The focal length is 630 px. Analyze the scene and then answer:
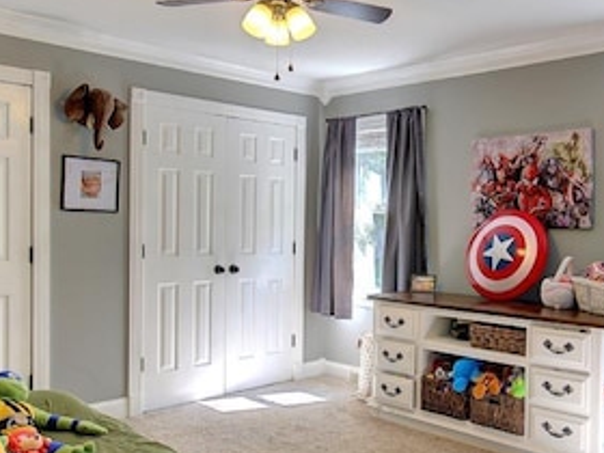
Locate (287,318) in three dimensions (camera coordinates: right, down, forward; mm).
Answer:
(-76, 759, 5309)

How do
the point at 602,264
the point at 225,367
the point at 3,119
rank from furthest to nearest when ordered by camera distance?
the point at 225,367
the point at 3,119
the point at 602,264

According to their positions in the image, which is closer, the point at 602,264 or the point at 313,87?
the point at 602,264

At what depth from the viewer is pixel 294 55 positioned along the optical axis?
4559 millimetres

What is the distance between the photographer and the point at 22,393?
2.47 m

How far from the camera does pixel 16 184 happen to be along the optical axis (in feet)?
13.6

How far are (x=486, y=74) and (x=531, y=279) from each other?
1467 mm

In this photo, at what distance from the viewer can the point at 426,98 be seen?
4.64 meters

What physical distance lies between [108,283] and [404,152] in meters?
2.22

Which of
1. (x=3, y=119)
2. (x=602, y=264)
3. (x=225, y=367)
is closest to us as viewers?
(x=602, y=264)

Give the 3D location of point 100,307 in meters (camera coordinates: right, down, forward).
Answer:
(-1.25, 0.53, 4.44)

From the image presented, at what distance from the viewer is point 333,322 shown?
539 cm

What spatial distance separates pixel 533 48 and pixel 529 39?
84mm

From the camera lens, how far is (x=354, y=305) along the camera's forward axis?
17.0 feet

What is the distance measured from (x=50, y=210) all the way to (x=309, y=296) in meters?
2.08

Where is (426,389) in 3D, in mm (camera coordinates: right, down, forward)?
(799, 1037, 3913)

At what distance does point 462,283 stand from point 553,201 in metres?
0.93

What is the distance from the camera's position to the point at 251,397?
4833 millimetres

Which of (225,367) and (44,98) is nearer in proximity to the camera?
(44,98)

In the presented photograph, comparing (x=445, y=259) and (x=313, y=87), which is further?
(x=313, y=87)

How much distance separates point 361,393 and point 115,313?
178 centimetres

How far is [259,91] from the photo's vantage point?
5140 mm

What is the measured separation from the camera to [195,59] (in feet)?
15.6
